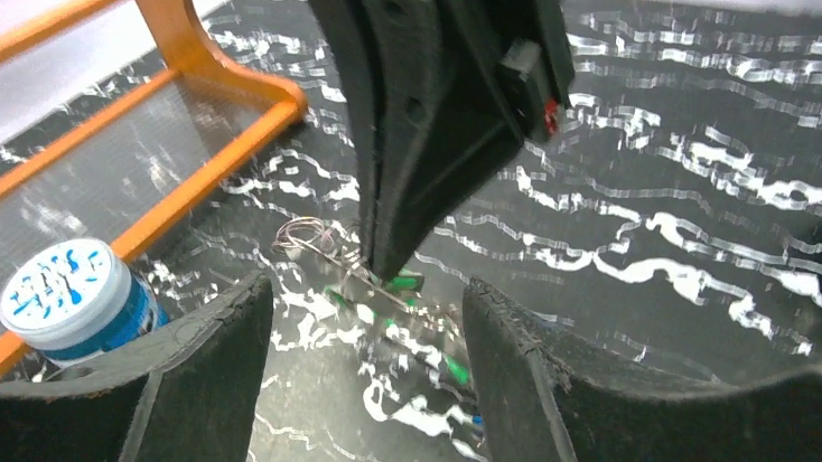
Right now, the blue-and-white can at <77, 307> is 0.186 m from the gripper tips.
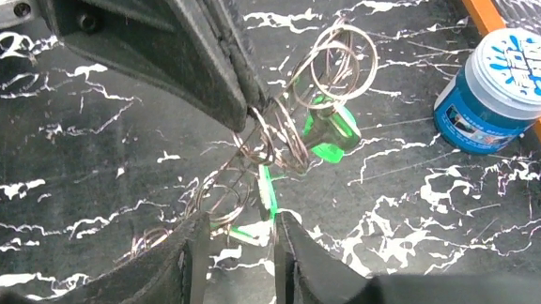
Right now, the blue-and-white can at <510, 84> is 0.214 m from the gripper tips.
